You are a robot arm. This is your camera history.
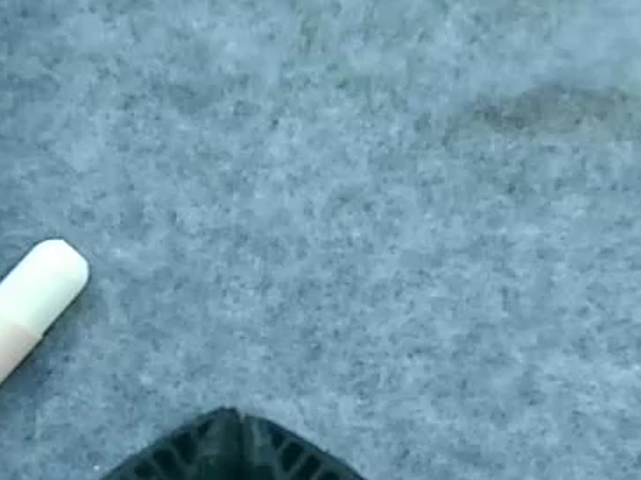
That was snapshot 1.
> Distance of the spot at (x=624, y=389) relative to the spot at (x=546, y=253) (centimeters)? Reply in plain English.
The distance of the spot at (x=546, y=253) from the spot at (x=624, y=389) is about 2.8 cm.
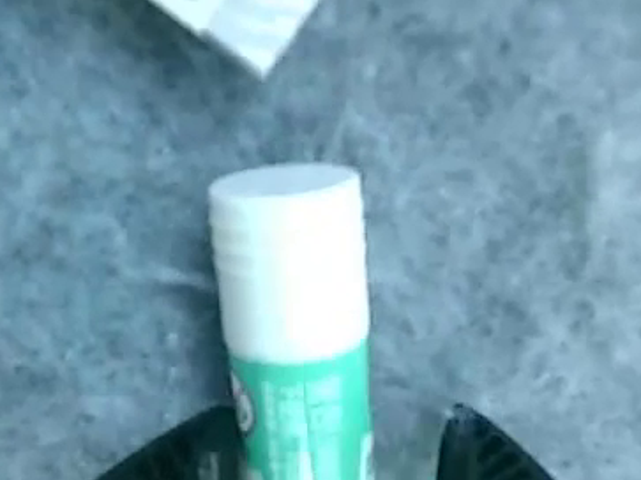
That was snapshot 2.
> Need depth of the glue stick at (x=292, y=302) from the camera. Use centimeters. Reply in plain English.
The glue stick at (x=292, y=302) has a depth from the camera of 10.1 cm.
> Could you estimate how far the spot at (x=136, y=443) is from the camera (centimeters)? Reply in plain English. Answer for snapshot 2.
In camera coordinates, the spot at (x=136, y=443) has a depth of 12.6 cm.
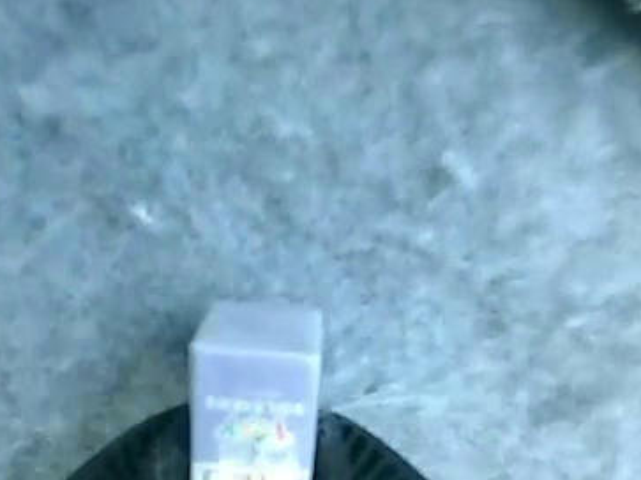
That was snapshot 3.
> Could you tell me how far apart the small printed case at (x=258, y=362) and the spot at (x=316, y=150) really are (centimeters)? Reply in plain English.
Straight-line distance, the small printed case at (x=258, y=362) to the spot at (x=316, y=150): 3.5 cm.
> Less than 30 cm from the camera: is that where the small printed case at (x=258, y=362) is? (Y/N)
Y
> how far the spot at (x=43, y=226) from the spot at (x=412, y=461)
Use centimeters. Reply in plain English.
From the spot at (x=43, y=226) to the spot at (x=412, y=461) it is 7.2 cm.
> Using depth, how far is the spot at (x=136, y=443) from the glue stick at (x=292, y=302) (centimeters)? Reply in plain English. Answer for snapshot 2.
Measured point to point, the spot at (x=136, y=443) and the glue stick at (x=292, y=302) are 4.4 cm apart.
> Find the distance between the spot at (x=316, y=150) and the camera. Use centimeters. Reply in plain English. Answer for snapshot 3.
The range from the camera to the spot at (x=316, y=150) is 12.0 cm.
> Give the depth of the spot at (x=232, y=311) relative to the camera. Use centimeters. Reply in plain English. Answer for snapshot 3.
Seen from the camera, the spot at (x=232, y=311) lies at a depth of 11.4 cm.
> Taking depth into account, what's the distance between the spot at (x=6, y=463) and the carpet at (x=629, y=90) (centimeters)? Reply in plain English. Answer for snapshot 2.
The straight-line distance between the spot at (x=6, y=463) and the carpet at (x=629, y=90) is 11.0 cm.
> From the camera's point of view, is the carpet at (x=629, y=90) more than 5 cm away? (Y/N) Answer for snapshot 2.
Y
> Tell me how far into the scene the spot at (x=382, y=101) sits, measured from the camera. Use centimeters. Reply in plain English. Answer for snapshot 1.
From the look of it, the spot at (x=382, y=101) is 15.7 cm from the camera.
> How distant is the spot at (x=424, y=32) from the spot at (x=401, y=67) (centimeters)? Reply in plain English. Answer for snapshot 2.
distance from the spot at (x=401, y=67) to the spot at (x=424, y=32) is roughly 0.5 cm
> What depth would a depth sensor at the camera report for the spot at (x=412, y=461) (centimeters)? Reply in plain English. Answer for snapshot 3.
In camera coordinates, the spot at (x=412, y=461) has a depth of 13.6 cm.
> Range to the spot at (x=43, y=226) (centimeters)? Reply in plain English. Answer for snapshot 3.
Along the camera's viewing axis, the spot at (x=43, y=226) is 12.0 cm out.
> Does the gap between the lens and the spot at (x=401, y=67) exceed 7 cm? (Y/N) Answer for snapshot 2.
Y
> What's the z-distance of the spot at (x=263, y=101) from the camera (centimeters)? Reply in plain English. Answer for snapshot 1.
The depth at the spot at (x=263, y=101) is 15.6 cm.
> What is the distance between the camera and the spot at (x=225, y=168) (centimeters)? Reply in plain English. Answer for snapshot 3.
The range from the camera to the spot at (x=225, y=168) is 12.0 cm.
